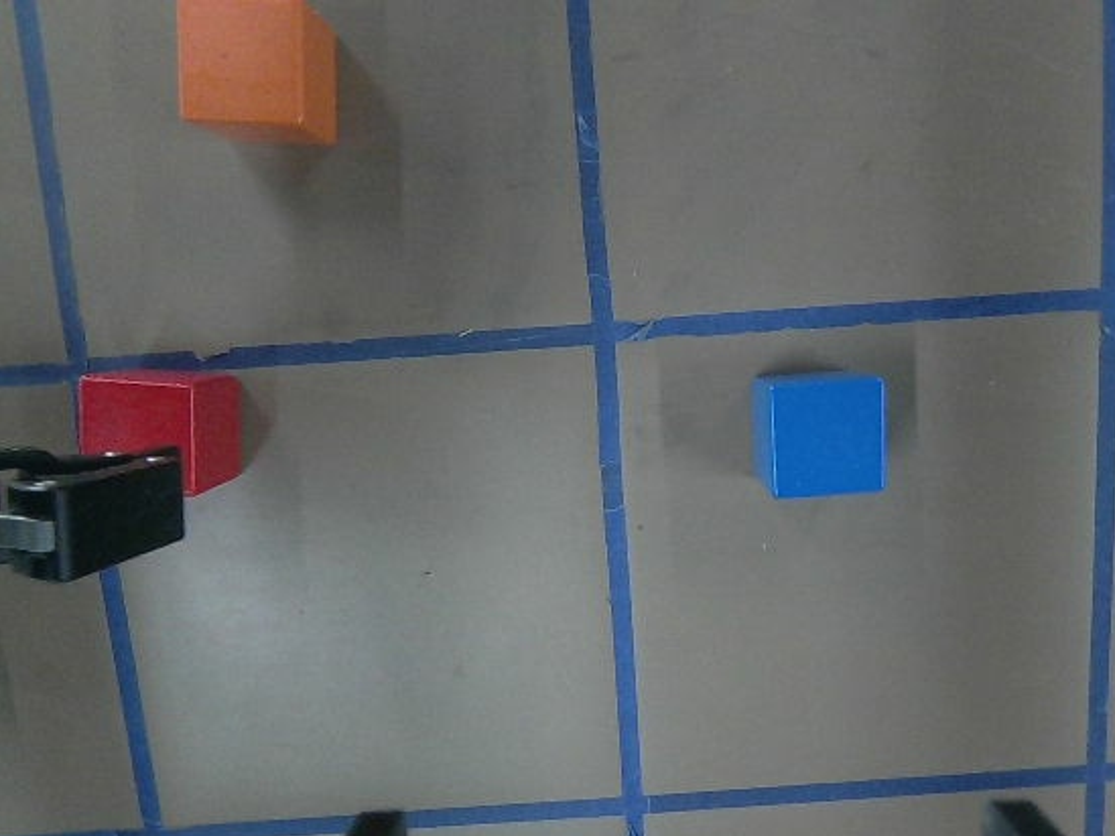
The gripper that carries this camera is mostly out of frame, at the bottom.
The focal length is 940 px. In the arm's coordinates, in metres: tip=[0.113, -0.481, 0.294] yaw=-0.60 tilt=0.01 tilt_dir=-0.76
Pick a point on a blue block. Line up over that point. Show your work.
Blue block: at (821, 421)
Where the gripper would land: (639, 537)
Gap right in the picture ≈ 0.077 m
Gap up in the picture ≈ 0.056 m
Picture right, in the arm's axes = (cos(yaw), sin(yaw)) = (cos(-0.60), sin(-0.60)) = (0.825, -0.565)
Picture up, in the arm's axes = (-sin(yaw), cos(yaw)) = (0.565, 0.825)
Move = gap right · picture right + gap up · picture up = 0.077 · (0.825, -0.565) + 0.056 · (0.565, 0.825) = (0.095, 0.003) m
Goal = tip + move = (0.113, -0.481) + (0.095, 0.003) = (0.208, -0.478) m
Distance to move = √(0.095² + 0.003²) = 0.095 m
Already lined up (within 0.02 m)? 0.095 ≥ 0.02, so no
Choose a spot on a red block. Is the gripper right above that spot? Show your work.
Red block: at (130, 410)
Where the gripper would land: (639, 537)
Gap right in the picture ≈ -0.212 m
Gap up in the picture ≈ 0.068 m
Picture right, in the arm's axes = (cos(yaw), sin(yaw)) = (cos(-0.60), sin(-0.60)) = (0.825, -0.565)
Picture up, in the arm's axes = (-sin(yaw), cos(yaw)) = (0.565, 0.825)
Move = gap right · picture right + gap up · picture up = -0.212 · (0.825, -0.565) + 0.068 · (0.565, 0.825) = (-0.136, 0.176) m
Goal = tip + move = (0.113, -0.481) + (-0.136, 0.176) = (-0.023, -0.305) m
Distance to move = √((-0.136)² + 0.176²) = 0.222 m
Lined up (within 0.02 m)? 0.222 ≥ 0.02, so no
